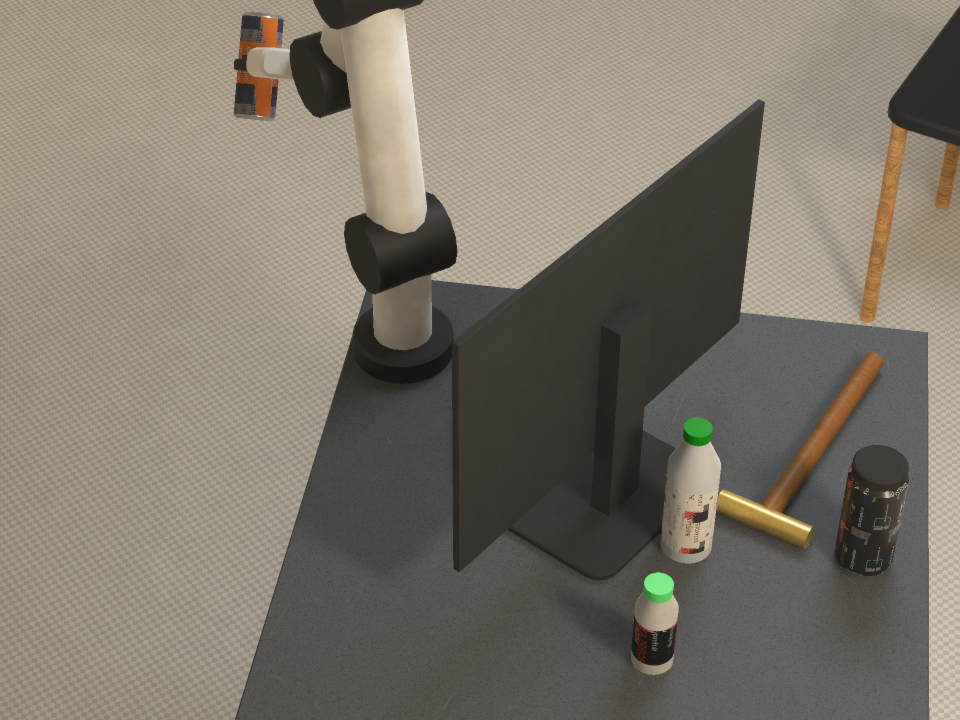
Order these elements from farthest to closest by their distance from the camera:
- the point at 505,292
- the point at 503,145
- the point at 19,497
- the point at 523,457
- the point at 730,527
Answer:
the point at 503,145
the point at 19,497
the point at 505,292
the point at 730,527
the point at 523,457

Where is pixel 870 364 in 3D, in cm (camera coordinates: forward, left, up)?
(248.5, -46.7, -0.5)

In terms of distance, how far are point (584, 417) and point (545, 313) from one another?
0.211 metres

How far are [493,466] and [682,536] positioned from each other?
270 millimetres

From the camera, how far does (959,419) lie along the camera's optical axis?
3548 mm

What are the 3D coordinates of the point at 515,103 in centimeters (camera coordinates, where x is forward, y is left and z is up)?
(422.8, -7.2, 52.2)

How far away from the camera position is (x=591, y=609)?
223.2cm

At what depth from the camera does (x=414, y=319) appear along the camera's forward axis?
2458 mm

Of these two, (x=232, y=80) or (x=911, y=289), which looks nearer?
(x=911, y=289)

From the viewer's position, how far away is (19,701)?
3092 mm

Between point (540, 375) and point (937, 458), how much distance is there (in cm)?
156.0

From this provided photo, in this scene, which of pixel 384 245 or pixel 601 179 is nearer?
pixel 384 245

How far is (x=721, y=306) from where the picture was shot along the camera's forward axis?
2.377 m

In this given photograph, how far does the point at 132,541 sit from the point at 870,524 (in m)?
1.490

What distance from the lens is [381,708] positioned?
213.2 cm

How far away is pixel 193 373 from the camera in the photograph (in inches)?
142.74

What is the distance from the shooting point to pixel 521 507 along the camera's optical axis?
86.43 inches
